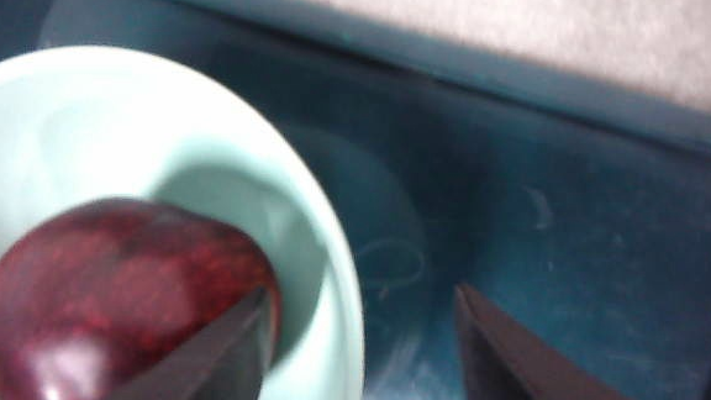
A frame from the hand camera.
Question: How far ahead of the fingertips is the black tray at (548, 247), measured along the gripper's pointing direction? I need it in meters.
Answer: 0.022 meters

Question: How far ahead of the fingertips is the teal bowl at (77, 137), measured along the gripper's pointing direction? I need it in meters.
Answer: 0.028 meters

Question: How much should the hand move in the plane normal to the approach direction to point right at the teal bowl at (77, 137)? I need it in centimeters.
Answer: 7.0 centimeters left, 3.0 centimeters up

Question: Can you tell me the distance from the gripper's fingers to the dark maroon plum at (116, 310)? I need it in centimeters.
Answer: 5.0 centimeters

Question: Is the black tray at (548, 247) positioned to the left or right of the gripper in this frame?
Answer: right

